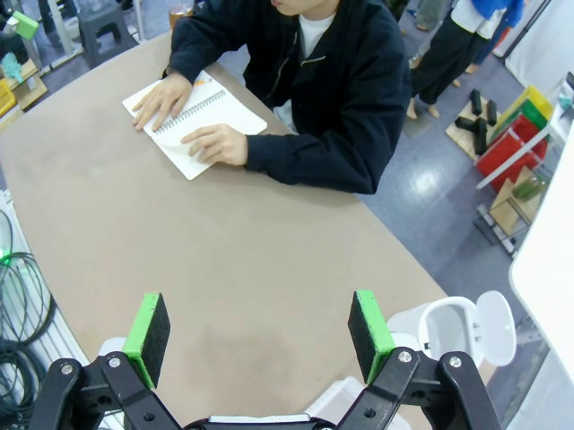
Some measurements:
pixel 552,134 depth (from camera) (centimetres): 123.1
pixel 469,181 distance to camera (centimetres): 189.5
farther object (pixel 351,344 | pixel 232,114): pixel 232,114
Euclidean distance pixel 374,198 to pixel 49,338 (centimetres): 158.4
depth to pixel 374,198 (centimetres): 172.3
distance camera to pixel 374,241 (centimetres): 62.6
